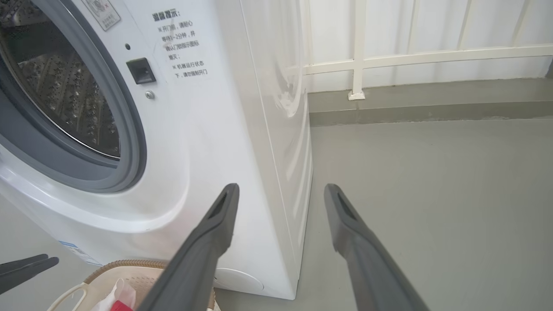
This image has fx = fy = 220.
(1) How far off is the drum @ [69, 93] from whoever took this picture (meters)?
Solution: 0.547 m
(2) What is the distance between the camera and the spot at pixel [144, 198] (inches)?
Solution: 13.6 in
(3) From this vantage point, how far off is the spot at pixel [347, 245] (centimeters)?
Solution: 7.8 cm
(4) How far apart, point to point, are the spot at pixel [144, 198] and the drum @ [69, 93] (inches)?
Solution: 17.4 in
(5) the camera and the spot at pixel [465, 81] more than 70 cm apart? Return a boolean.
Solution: true
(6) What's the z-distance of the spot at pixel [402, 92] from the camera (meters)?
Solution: 1.103 m
